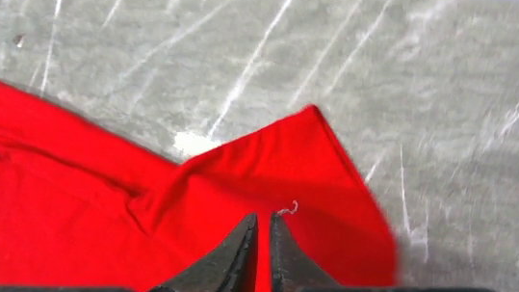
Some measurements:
**Question:** left or right of the gripper, the cloth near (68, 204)?
**Answer:** left

**Question:** If the hand keeps moving straight where it points, how far until the fingertips are level with the cloth? Report lengths in cm. Number only.
**Answer:** 10.2

